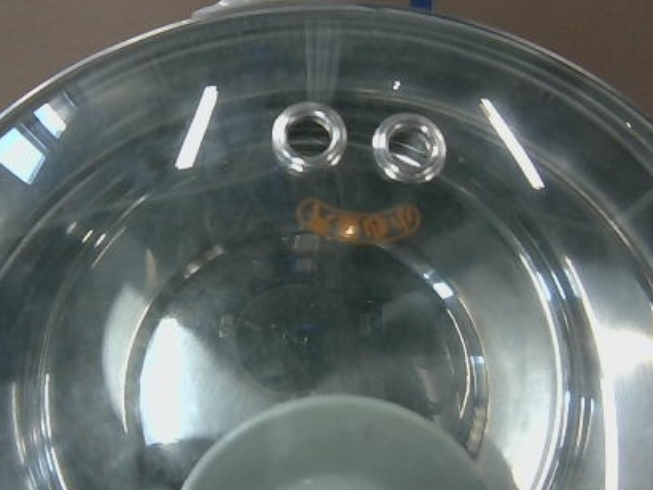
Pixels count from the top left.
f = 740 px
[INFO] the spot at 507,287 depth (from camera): 22.9 centimeters
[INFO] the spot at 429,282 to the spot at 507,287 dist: 2.4 centimeters
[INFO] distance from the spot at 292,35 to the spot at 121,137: 4.9 centimeters
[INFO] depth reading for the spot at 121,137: 18.0 centimeters
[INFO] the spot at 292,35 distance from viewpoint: 17.3 centimeters
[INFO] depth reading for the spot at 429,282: 23.4 centimeters
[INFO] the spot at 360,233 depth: 22.5 centimeters
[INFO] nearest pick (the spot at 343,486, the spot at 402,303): The spot at 343,486
